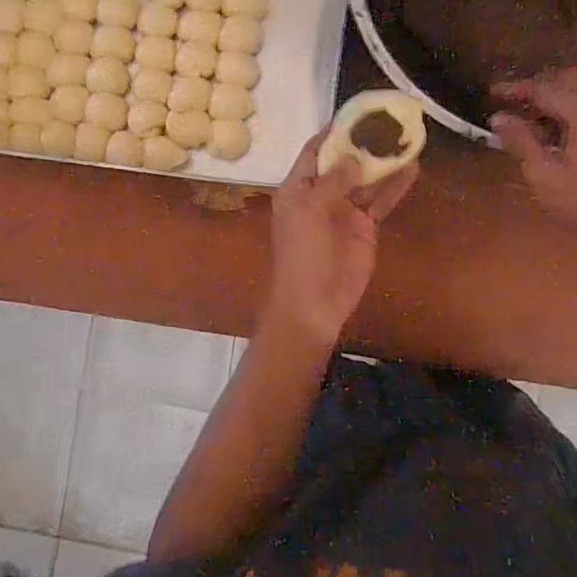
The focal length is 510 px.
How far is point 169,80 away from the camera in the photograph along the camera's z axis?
0.539 metres

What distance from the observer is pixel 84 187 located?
20.33 inches

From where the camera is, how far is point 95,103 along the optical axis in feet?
1.765

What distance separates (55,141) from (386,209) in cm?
38.5

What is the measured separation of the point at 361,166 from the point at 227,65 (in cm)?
29.6

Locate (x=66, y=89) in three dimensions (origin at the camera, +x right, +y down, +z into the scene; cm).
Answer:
(-24.8, -22.3, 53.1)

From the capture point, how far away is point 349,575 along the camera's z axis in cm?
27.4

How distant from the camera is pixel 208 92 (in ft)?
1.755

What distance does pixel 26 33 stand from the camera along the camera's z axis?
0.517 meters

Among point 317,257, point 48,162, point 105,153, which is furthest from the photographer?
point 105,153

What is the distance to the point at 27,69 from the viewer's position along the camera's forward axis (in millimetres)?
517

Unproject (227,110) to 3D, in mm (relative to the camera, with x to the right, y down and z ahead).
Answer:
(-67, -198, 542)

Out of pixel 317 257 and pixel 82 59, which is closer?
pixel 317 257

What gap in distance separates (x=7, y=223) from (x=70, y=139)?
0.122m

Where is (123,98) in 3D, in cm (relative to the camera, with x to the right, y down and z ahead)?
(-18.6, -21.6, 54.4)

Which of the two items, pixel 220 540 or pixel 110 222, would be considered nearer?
pixel 220 540

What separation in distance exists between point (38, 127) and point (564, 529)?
0.561 m

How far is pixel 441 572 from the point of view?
0.280 meters

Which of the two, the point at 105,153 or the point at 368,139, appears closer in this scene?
the point at 368,139

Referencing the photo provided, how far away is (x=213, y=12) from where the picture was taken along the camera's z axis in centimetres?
52.9

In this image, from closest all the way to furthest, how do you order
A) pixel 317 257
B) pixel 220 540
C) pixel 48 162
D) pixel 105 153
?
pixel 220 540
pixel 317 257
pixel 48 162
pixel 105 153

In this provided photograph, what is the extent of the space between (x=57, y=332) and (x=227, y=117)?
0.284 m

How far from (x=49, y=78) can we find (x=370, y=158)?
0.409 m
